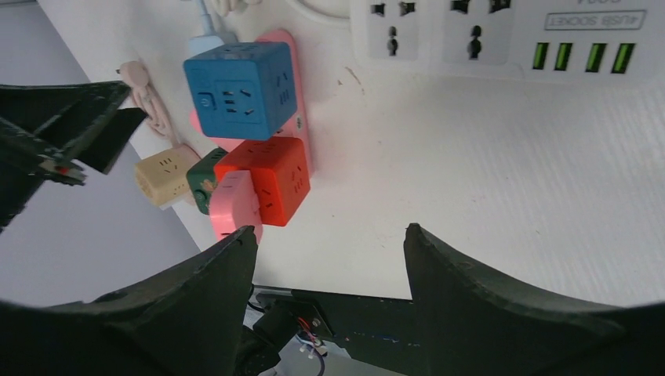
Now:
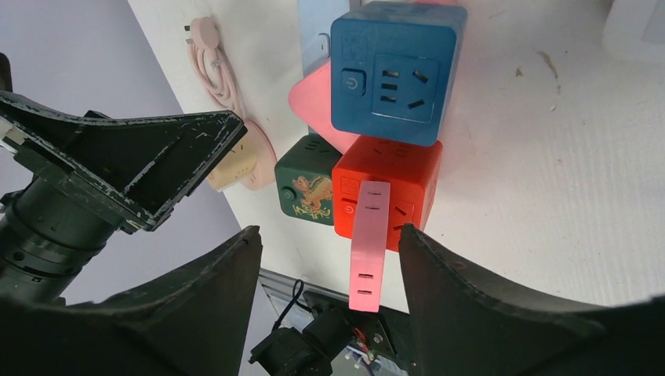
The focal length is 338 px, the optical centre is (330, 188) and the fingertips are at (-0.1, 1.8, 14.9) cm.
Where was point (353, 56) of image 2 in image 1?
[202, 84]
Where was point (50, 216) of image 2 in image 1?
out of view
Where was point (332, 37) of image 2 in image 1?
[187, 72]
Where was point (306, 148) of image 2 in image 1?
[212, 158]
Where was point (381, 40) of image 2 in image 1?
[215, 71]
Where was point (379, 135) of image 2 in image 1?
[234, 136]
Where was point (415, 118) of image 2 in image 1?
[252, 121]
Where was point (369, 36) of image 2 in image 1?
[207, 69]
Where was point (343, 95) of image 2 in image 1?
[203, 111]
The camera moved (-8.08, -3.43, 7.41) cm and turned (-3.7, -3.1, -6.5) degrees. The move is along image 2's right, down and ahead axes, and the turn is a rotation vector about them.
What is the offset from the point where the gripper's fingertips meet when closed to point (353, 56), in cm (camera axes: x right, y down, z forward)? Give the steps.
In image 1: (202, 84)
Lens distortion: small
With the camera's turn undone = (202, 84) rotated by (3.7, 3.1, 6.5) degrees = (234, 49)
Disparity in x = 234 - 353 = -119 px
Pixels from centre = 234 - 330 = -96 px
Depth = (focal length * move right - pixels from centre * move ahead) / disparity = (338 * (-8.08) - (-96) * 7.41) / (-119) = (-2731.04 - (-711.36)) / (-119) = -2019.68 / (-119) = 17.0 cm
Right of the camera = (x - centre x) * depth / focal length = (353 - 330) * 17.0 / 338 = 1.2 cm
Down from the camera = (y - centre y) * depth / focal length = (56 - 188) * 17.0 / 338 = -6.6 cm
From the fingertips = (right, down, depth) - fingertips = (1.2, -6.6, 17.0) - (-0.1, 1.8, 14.9) = (1.3, -8.4, 2.1) cm
If I closed now, would that point be between the fingertips? no
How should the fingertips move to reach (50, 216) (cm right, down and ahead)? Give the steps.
In image 1: out of view, so can't triangulate
Depth: about 20.6 cm
Right of the camera: about -17.2 cm
Down from the camera: about 1.8 cm
From the fingertips = (right, down, depth) - fingertips = (-17.2, 1.8, 20.6) - (-0.1, 1.8, 14.9) = (-17.1, 0.0, 5.7) cm
If I closed now, would that point be between the fingertips? no
